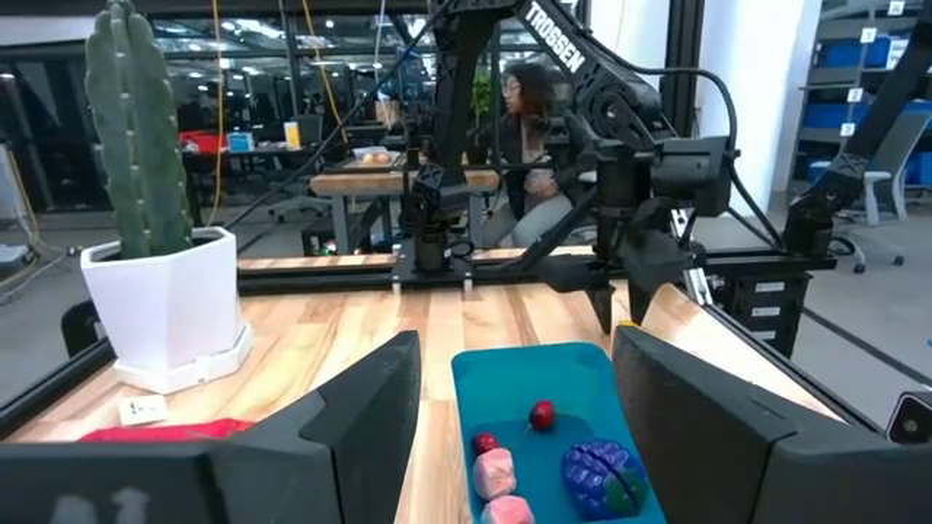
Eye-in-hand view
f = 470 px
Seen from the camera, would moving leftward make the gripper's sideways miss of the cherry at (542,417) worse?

yes

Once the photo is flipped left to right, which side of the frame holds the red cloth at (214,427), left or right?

right

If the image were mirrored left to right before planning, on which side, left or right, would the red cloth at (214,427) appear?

right

